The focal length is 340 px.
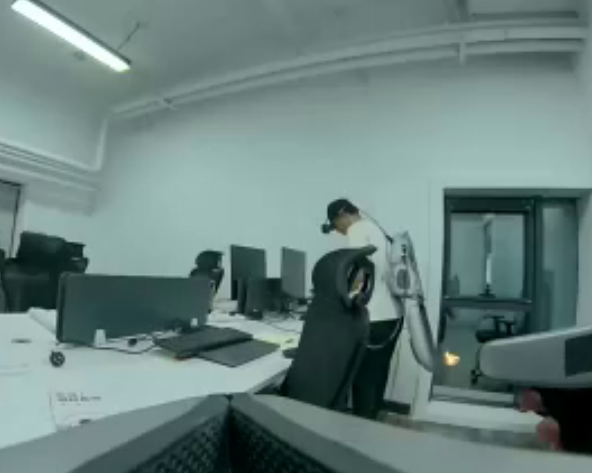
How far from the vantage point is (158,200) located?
142.13 inches

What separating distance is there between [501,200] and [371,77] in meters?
1.538

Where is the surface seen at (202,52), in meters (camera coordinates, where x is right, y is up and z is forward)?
(-0.957, 2.034, 3.336)

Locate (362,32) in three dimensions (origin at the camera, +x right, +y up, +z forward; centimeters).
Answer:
(69.6, 194.7, 301.7)

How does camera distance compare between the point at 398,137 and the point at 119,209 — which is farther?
the point at 119,209

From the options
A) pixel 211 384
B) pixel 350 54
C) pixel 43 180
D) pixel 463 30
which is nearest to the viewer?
pixel 211 384

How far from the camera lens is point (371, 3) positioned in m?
2.731

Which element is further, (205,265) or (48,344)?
(205,265)

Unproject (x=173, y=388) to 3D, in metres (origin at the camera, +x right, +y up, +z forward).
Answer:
(-0.302, -0.399, 0.791)

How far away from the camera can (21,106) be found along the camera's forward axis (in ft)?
9.022

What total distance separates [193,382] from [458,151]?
8.584ft

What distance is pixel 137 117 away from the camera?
12.907ft

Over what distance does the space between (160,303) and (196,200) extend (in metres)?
2.257

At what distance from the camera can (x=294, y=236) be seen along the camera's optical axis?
9.850 feet

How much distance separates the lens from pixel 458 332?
2739mm

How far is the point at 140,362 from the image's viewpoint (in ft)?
3.101

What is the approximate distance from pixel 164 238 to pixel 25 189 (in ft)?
6.180

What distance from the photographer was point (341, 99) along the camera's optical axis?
9.934ft

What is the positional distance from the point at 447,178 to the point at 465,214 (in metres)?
0.393

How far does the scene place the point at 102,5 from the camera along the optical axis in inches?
96.96

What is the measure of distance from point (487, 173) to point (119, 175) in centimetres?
397.0

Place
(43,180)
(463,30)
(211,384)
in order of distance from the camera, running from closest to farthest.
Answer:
(211,384)
(463,30)
(43,180)

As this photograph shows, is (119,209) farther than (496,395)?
Yes
